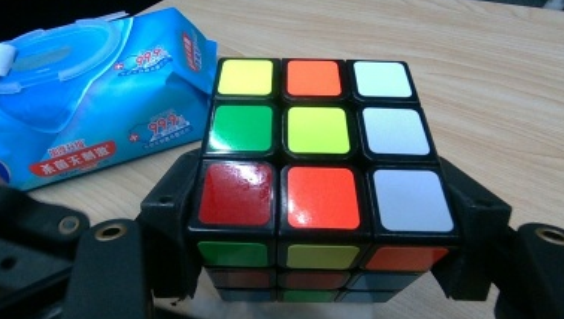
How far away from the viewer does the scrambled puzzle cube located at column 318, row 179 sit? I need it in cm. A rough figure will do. The depth is 8 cm.
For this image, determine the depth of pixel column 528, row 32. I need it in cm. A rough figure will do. It's 29 cm away.
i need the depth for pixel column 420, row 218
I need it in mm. It's about 71 mm away.
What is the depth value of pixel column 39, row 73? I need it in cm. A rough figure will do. It's about 22 cm away.
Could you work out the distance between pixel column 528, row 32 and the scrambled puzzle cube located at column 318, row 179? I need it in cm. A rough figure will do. Somewhere around 32 cm.
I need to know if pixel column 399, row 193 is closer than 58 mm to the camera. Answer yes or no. No.
